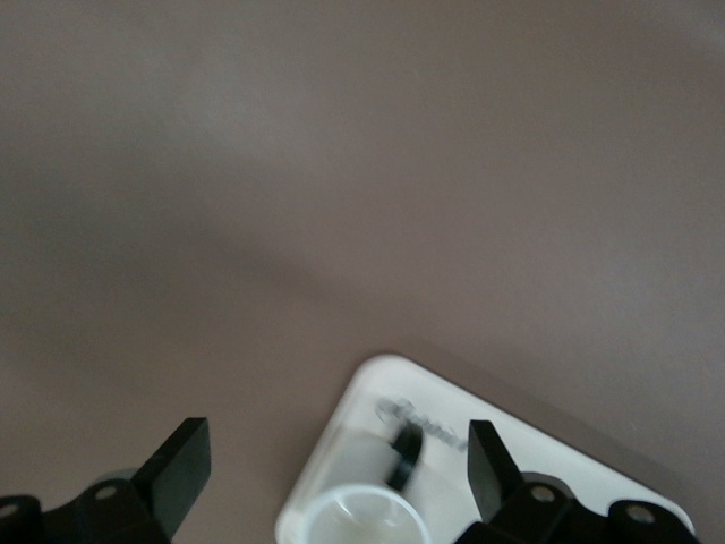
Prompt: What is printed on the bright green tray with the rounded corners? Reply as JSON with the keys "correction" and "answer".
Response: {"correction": "The tray is white, not bright green.", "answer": "Grey markings that are too blurry to read"}

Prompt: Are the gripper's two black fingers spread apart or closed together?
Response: Spread apart

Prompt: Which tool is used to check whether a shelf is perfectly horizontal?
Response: A spirit level

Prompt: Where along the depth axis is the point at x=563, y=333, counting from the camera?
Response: 36.0 cm

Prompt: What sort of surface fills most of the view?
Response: A plain, smooth brownish-grey surface

